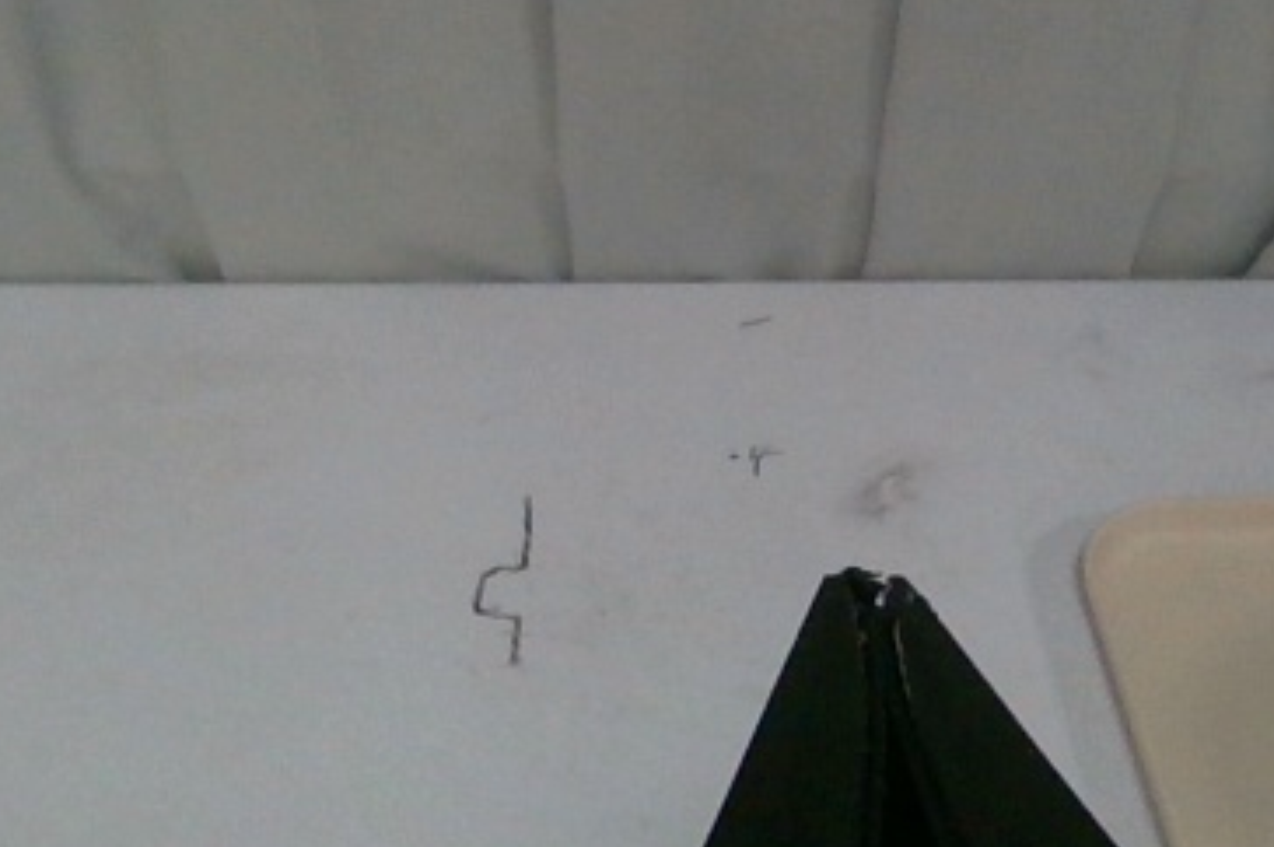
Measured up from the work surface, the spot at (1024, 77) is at 10.8 centimeters.
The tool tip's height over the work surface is 24.2 centimeters.
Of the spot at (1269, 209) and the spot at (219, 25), the spot at (219, 25) is higher.
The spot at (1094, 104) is 9.6 centimeters above the work surface.
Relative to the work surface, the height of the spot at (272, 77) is 10.8 centimeters.
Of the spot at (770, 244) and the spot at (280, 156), the spot at (770, 244) is lower.
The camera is 31.5 centimeters above the work surface.
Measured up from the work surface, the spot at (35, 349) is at 0.0 centimeters.
